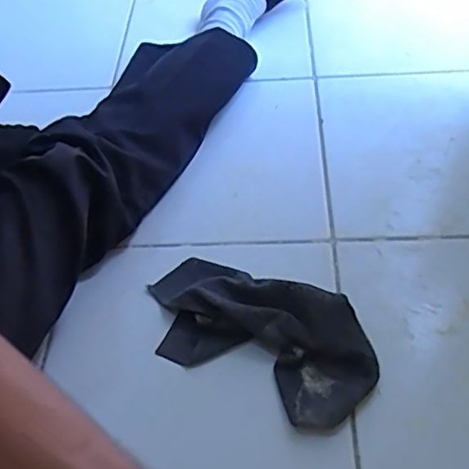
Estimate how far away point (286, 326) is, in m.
0.574
